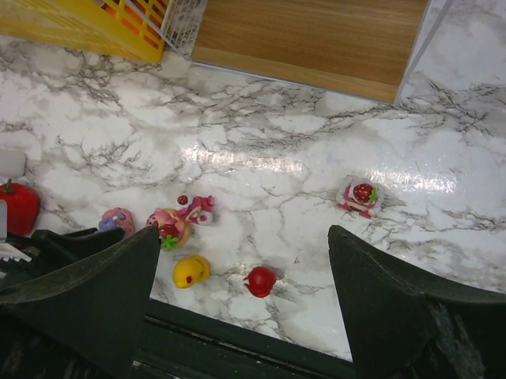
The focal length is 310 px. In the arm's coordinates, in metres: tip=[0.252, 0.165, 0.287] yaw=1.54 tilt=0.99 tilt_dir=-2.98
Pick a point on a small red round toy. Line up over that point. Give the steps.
Small red round toy: pixel (261, 278)
Going straight down, the gripper lands at: (308, 222)
Gap right in the picture ≈ -0.054 m
Gap up in the picture ≈ -0.066 m
Picture right, in the arm's axes = (cos(yaw), sin(yaw)) = (cos(1.54), sin(1.54)) = (0.031, 1.000)
Picture up, in the arm's axes = (-sin(yaw), cos(yaw)) = (-1.000, 0.031)
Move = gap right * picture right + gap up * picture up = -0.054 * (0.031, 1.000) + (-0.066) * (-1.000, 0.031) = (0.064, -0.056) m
New position = tip + move = (0.252, 0.165) + (0.064, -0.056) = (0.316, 0.109) m
Distance to move = sqrt(0.064^2 + (-0.056)^2) = 0.085 m
Lined up to begin with (within 0.02 m)? 0.085 >= 0.02, so no
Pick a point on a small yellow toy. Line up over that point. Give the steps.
Small yellow toy: pixel (192, 268)
Going straight down, the gripper lands at: (308, 222)
Gap right in the picture ≈ -0.147 m
Gap up in the picture ≈ -0.058 m
Picture right, in the arm's axes = (cos(yaw), sin(yaw)) = (cos(1.54), sin(1.54)) = (0.031, 1.000)
Picture up, in the arm's axes = (-sin(yaw), cos(yaw)) = (-1.000, 0.031)
Move = gap right * picture right + gap up * picture up = -0.147 * (0.031, 1.000) + (-0.058) * (-1.000, 0.031) = (0.053, -0.149) m
New position = tip + move = (0.252, 0.165) + (0.053, -0.149) = (0.305, 0.016) m
Distance to move = sqrt(0.053^2 + (-0.149)^2) = 0.158 m
Lined up to begin with (within 0.02 m)? 0.158 >= 0.02, so no
